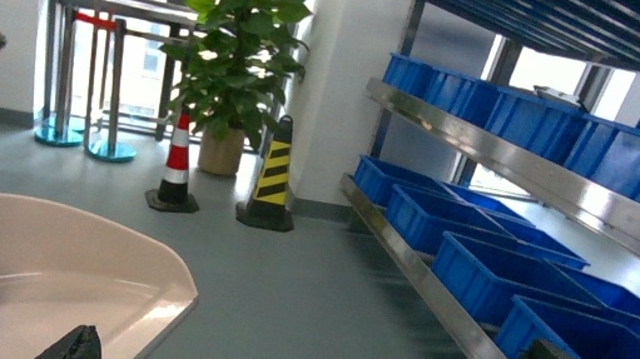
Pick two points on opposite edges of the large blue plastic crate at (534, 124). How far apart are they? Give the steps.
Physical size: about 15.2 cm
Edges: (525, 148), (544, 100)
Apparent size = sqrt((544 - 525)^2 + (148 - 100)^2) = 52 px
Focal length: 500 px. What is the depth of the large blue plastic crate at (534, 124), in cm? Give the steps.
Distance from the camera = focal length * physical size / apparent size = 500 * 15.2 / 52 = 146.2 cm
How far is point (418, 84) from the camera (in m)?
2.256
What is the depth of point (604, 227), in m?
1.201
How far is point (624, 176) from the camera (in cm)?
119.7
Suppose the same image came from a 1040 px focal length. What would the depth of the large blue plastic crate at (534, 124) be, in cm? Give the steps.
Distance from the camera = focal length * physical size / apparent size = 1040 * 15.2 / 52 = 304.0 cm
